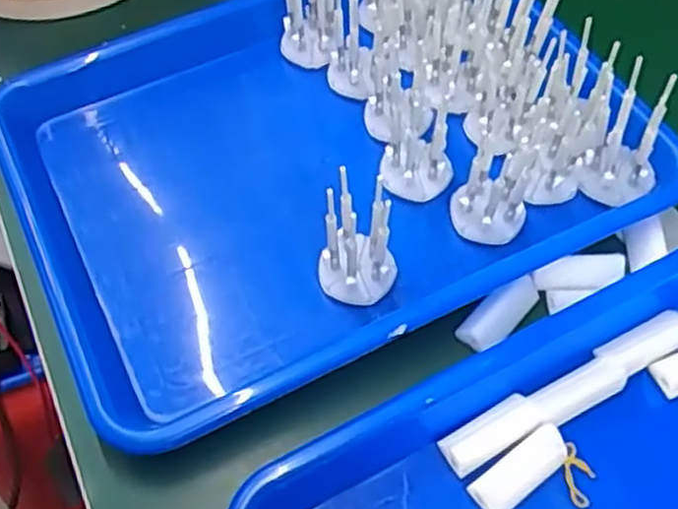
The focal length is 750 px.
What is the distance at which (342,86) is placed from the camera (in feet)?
1.496

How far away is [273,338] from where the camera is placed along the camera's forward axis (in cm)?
37.7

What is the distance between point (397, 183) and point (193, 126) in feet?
0.452

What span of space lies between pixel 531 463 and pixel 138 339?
0.647ft

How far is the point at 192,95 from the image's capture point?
0.474m

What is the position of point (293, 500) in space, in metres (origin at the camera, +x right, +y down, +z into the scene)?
(-0.019, 0.104, 0.321)

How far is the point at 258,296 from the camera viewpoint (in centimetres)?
38.7

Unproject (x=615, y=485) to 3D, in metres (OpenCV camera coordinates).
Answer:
(0.121, 0.102, 0.337)

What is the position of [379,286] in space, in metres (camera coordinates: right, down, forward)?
(0.020, 0.016, 0.382)

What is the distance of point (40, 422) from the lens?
0.748m

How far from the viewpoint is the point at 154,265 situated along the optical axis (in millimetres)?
400

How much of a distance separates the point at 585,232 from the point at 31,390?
0.565 meters

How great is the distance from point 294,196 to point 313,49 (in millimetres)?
106

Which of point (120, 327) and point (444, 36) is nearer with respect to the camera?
point (120, 327)

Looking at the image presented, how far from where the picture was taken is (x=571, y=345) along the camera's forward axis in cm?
35.8

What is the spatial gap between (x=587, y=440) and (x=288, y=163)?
21.9 cm

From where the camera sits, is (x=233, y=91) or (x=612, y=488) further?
(x=233, y=91)

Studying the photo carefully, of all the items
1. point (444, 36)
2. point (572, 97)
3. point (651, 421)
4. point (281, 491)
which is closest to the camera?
point (281, 491)

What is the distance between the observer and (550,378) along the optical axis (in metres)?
0.358

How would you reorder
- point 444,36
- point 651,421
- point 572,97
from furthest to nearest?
point 444,36 > point 572,97 > point 651,421

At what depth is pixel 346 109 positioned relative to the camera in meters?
0.456

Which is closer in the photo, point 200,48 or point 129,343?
point 129,343

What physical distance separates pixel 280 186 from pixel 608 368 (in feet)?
0.653
